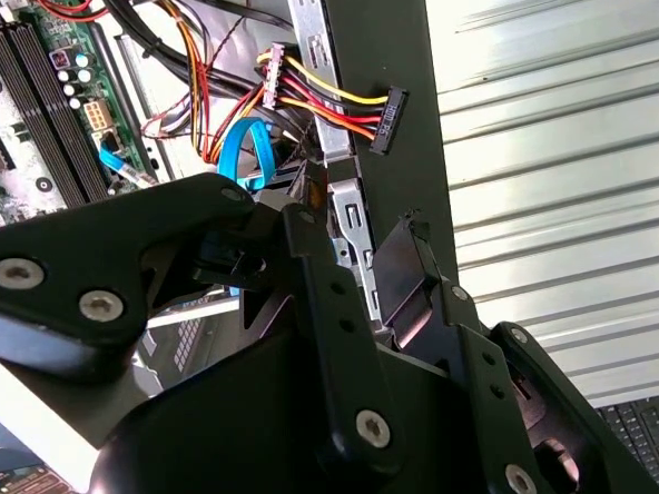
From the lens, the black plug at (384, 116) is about 16 centimetres away.
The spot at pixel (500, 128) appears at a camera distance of 35 centimetres.
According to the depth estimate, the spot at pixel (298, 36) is 17 centimetres from the camera.
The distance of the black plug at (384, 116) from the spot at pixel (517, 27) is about 23 centimetres.
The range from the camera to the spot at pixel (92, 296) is 7 centimetres.
